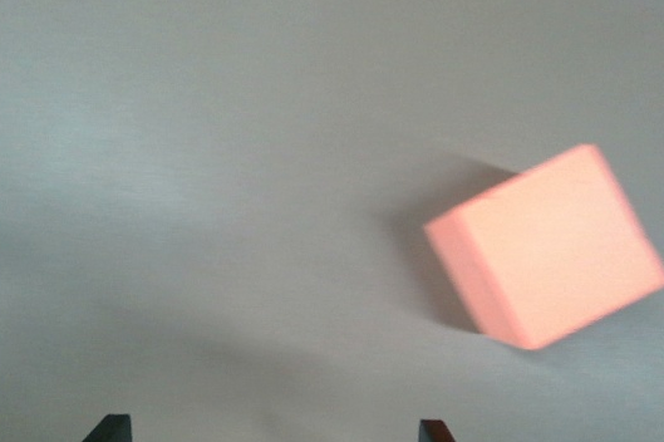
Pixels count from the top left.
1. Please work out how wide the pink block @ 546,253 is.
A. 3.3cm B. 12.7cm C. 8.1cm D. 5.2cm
C.
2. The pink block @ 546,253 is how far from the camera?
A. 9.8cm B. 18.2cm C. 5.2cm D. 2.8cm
B.
